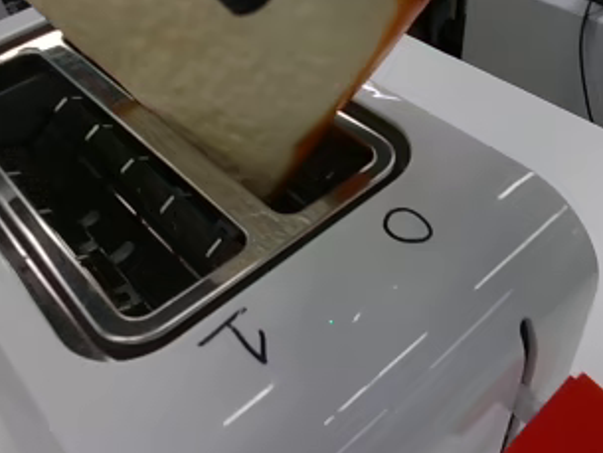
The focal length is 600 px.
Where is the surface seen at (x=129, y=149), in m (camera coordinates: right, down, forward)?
(-0.058, -0.026, 0.205)

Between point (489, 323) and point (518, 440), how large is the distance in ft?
0.118

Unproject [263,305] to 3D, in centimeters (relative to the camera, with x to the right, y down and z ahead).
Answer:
(-0.9, 1.9, 14.2)

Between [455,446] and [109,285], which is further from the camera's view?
[109,285]

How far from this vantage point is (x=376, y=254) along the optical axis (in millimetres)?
149

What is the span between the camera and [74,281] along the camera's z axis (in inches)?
6.07

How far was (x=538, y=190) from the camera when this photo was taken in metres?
0.162

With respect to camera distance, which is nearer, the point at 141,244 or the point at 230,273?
the point at 230,273

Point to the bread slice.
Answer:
(234,78)

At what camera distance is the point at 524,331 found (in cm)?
14.9

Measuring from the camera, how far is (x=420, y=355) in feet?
0.440

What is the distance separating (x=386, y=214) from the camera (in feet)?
0.516

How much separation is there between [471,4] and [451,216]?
135.9 centimetres

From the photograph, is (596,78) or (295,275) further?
(596,78)

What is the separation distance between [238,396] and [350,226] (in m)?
0.053

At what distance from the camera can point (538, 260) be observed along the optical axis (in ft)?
0.500

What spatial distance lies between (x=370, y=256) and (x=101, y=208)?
0.153 meters

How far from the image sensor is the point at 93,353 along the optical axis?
13.8 centimetres
